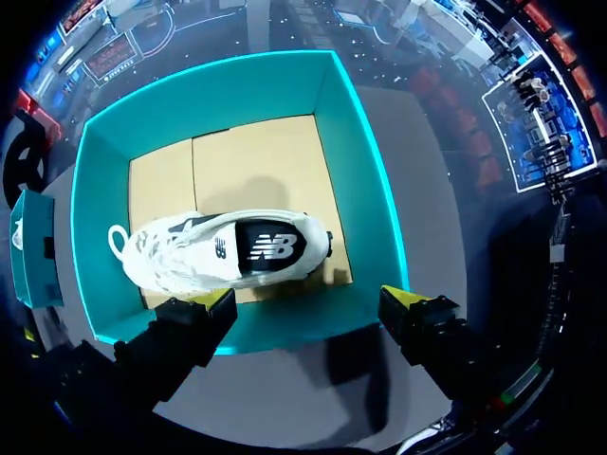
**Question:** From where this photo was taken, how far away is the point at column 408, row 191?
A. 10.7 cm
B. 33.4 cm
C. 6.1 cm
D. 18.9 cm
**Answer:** B

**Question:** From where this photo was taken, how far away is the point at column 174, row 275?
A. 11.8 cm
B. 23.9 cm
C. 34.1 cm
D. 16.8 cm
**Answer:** D

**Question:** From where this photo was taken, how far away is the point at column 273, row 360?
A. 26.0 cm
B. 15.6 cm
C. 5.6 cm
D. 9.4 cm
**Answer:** A

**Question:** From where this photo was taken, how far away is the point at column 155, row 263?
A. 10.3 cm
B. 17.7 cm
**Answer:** B

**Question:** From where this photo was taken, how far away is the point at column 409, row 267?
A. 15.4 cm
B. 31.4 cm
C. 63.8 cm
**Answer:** B

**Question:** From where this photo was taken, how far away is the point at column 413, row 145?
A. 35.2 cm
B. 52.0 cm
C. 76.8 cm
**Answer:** A

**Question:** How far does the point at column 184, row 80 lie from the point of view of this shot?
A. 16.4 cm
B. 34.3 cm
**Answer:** A

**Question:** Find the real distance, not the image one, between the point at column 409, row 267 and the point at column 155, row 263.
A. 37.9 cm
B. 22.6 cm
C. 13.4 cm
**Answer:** A

